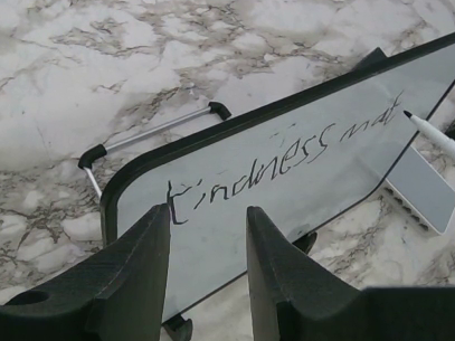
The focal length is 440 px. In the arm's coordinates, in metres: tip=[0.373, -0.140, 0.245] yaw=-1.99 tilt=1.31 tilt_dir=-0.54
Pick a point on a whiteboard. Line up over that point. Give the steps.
Whiteboard: at (306, 155)
Spot straight below the gripper: (97, 291)
Error right in the image ≈ 0.093 m
Error up in the image ≈ 0.069 m
Image right, in the arm's axes = (cos(yaw), sin(yaw)) = (cos(-1.99), sin(-1.99)) = (-0.407, -0.913)
Image up, in the arm's axes = (-sin(yaw), cos(yaw)) = (0.913, -0.407)
Move = error right * image right + error up * image up = 0.093 * (-0.407, -0.913) + 0.069 * (0.913, -0.407) = (0.025, -0.113) m
New position = tip + move = (0.373, -0.140) + (0.025, -0.113) = (0.398, -0.253) m
Distance to move = sqrt(0.025^2 + (-0.113)^2) = 0.116 m
Lined up before moving (within 0.02 m)? 0.116 >= 0.02, so no
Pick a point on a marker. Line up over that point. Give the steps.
Marker: at (451, 147)
Spot straight below the gripper: (97, 291)
Error right in the image ≈ 0.192 m
Error up in the image ≈ 0.083 m
Image right, in the arm's axes = (cos(yaw), sin(yaw)) = (cos(-1.99), sin(-1.99)) = (-0.407, -0.913)
Image up, in the arm's axes = (-sin(yaw), cos(yaw)) = (0.913, -0.407)
Move = error right * image right + error up * image up = 0.192 * (-0.407, -0.913) + 0.083 * (0.913, -0.407) = (-0.002, -0.209) m
New position = tip + move = (0.373, -0.140) + (-0.002, -0.209) = (0.371, -0.349) m
Distance to move = sqrt((-0.002)^2 + (-0.209)^2) = 0.209 m
Lined up before moving (within 0.02 m)? 0.209 >= 0.02, so no
